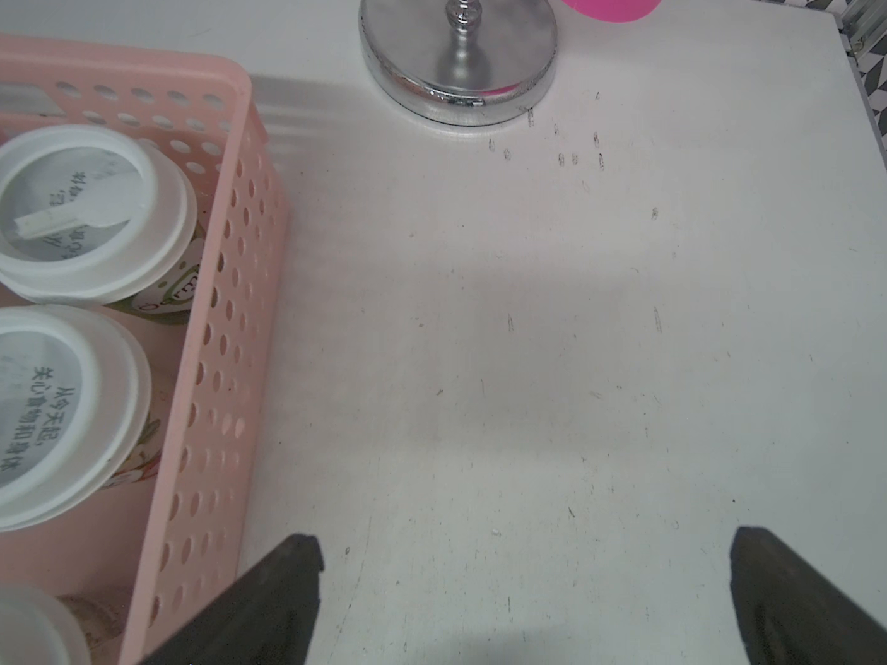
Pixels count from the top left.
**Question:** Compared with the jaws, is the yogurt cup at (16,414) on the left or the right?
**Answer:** To center on the yogurt cup at (16,414), the arm must translate left.

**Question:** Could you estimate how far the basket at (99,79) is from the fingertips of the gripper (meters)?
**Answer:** The separation between the fingertips and the basket at (99,79) measures 0.244 m.

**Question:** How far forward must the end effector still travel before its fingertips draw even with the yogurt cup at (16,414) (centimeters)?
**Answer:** Measured along the approach axis, the fingertips are short of the yogurt cup at (16,414) by 5.5 cm.

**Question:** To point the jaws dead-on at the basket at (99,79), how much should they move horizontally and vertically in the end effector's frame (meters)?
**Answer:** To center the basket at (99,79) on the tool axis, the gripper moves 0.178 m left and 0.087 m up.

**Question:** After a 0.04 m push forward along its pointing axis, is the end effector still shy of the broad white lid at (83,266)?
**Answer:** Yep.

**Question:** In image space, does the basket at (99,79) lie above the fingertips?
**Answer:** Yep.

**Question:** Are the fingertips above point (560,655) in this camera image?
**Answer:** Yep.

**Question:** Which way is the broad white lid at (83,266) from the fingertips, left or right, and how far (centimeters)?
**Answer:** The lateral offset of the broad white lid at (83,266) from the gripper fingertips is 16.0 cm left.

